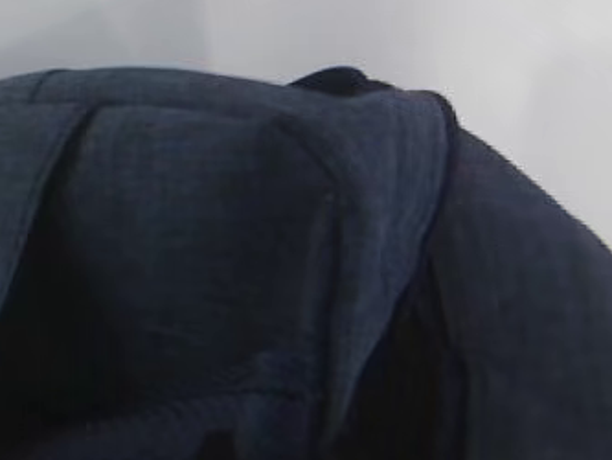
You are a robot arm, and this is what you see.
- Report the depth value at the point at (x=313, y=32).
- 0.357 metres, roughly.
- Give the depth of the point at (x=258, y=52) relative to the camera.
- Depth: 0.339 metres.
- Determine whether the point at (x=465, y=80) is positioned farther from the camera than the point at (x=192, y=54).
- Yes
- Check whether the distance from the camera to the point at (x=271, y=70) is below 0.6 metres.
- Yes
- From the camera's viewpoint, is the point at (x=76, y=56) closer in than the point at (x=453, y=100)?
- Yes
